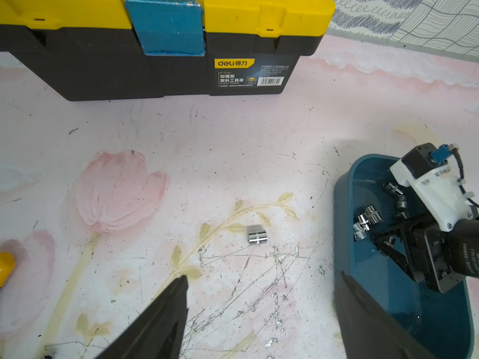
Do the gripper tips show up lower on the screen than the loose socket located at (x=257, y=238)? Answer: Yes.
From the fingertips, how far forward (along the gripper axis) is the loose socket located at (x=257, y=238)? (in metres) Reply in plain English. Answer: The axial distance from the jaws to the loose socket located at (x=257, y=238) is 0.148 meters.
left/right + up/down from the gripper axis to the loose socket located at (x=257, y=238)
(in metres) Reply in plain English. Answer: The sideways and vertical offset from the gripper's axis to the loose socket located at (x=257, y=238) is 0.008 meters left and 0.110 meters down.
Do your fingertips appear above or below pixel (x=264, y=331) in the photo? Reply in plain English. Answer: In the photo, the fingertips are above pixel (x=264, y=331).
